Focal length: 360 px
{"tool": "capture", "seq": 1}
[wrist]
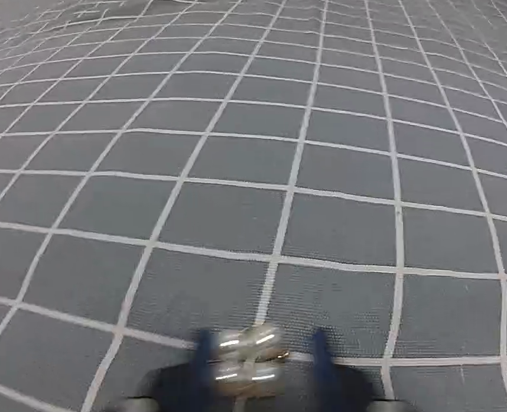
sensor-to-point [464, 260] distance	13.5cm
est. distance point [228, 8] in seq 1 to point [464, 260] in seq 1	34.5cm
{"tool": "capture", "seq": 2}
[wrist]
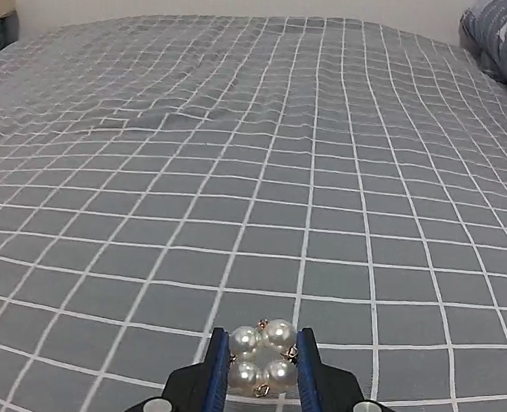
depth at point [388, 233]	28.6cm
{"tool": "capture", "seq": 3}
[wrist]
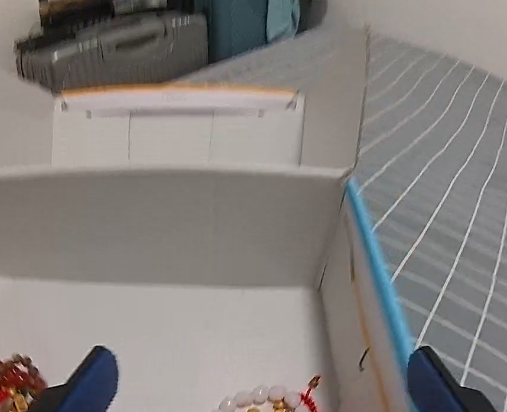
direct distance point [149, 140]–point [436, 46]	97.5cm
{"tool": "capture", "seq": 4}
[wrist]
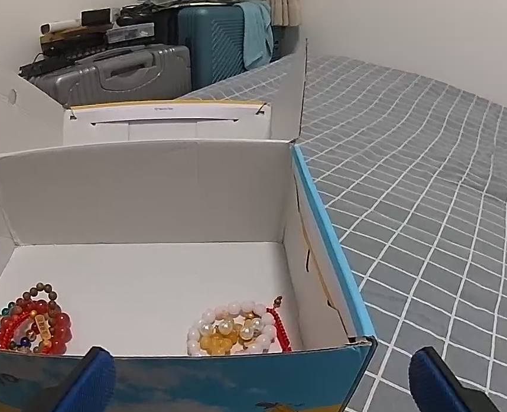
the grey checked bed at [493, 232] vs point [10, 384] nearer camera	point [10, 384]
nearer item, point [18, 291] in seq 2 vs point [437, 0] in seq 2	point [18, 291] in seq 2
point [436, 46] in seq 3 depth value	97.5cm
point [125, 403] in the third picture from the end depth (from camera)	15.8cm
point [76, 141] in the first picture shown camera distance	19.1cm
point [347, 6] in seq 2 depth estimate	86.8cm
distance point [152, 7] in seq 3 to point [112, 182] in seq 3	74.1cm
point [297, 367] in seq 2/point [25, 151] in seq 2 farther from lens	point [25, 151] in seq 2
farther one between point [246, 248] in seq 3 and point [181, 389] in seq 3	point [246, 248] in seq 3
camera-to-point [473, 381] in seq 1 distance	10.0cm
